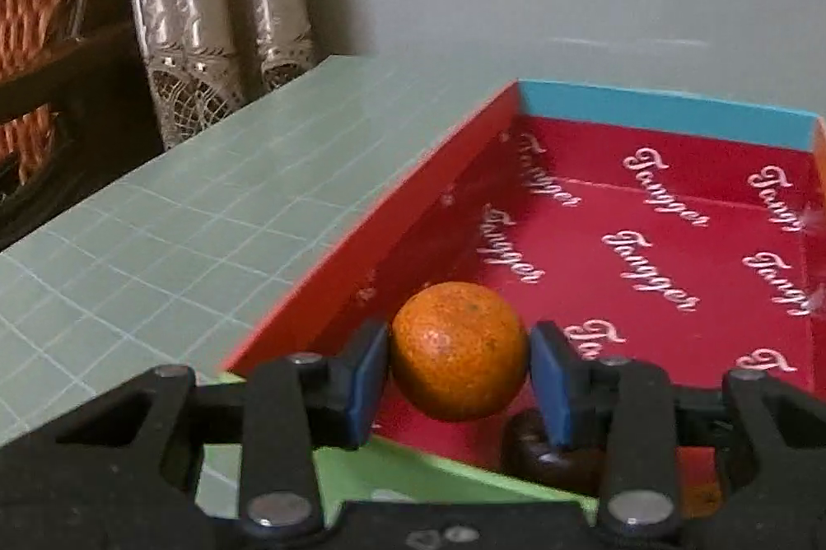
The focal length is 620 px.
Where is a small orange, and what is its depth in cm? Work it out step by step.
Pixel: (461, 344)
Opposite edges: (458, 421), (461, 283)
Size in pixels = sqrt((461 - 458)^2 + (421 - 283)^2) = 138 px
True size ≈ 3.2 cm
Depth = focal length * true size / size in pixels = 620 * 3.2 / 138 = 14.4 cm
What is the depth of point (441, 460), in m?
0.120
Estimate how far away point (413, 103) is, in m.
0.483
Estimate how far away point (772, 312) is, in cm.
22.9
